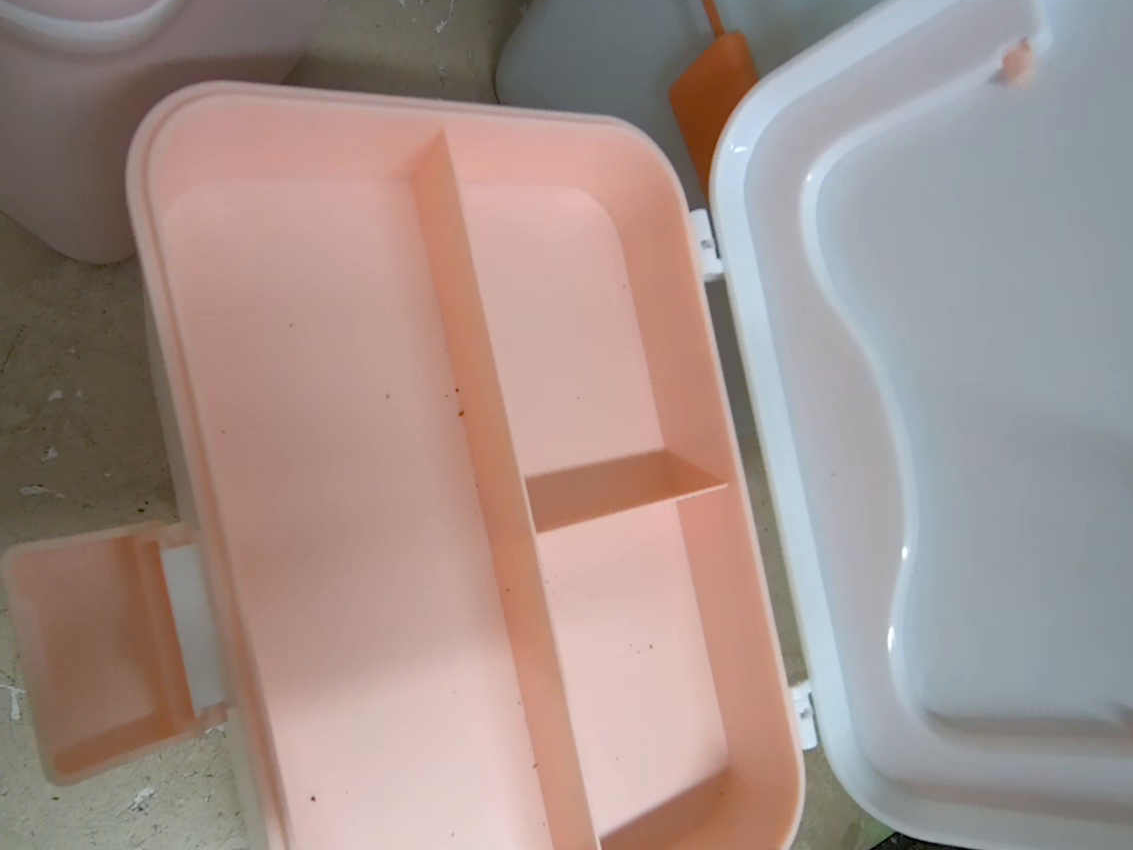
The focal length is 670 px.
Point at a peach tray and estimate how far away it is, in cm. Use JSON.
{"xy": [442, 390], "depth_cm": 19.5}
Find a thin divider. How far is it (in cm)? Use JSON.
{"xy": [435, 182], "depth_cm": 18.5}
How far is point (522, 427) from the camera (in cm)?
20.7
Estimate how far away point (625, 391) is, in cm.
22.7
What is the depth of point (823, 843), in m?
0.399
